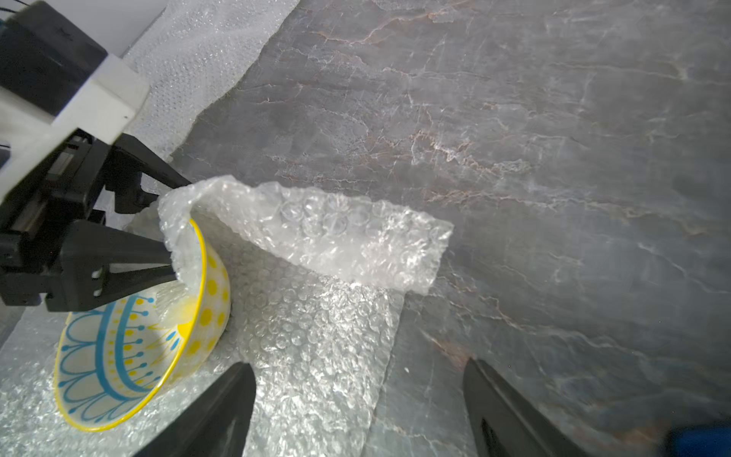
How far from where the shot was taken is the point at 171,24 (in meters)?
0.418

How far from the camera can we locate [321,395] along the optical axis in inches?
6.24

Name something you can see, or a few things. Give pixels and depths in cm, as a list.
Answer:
- cream bowl (130, 356): 18.2 cm
- working sheet (316, 336): 17.2 cm

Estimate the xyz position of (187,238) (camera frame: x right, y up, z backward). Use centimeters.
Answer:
(-10.9, -0.7, -16.2)

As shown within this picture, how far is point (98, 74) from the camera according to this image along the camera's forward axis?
4.75 inches

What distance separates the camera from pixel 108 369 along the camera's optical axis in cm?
17.0

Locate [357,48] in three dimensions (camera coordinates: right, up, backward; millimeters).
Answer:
(-1, 167, -257)

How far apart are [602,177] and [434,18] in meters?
0.191

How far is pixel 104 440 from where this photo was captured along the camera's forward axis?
195 mm

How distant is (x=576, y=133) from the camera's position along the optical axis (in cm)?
16.2

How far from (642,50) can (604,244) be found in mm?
130

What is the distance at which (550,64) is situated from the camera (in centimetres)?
18.4

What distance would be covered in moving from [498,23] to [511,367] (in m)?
0.242

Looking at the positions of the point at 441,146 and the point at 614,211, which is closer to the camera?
the point at 614,211

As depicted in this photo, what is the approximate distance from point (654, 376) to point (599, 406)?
27 millimetres

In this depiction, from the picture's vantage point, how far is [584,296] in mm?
133

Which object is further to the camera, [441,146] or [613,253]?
[441,146]

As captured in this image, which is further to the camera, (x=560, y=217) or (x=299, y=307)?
(x=299, y=307)
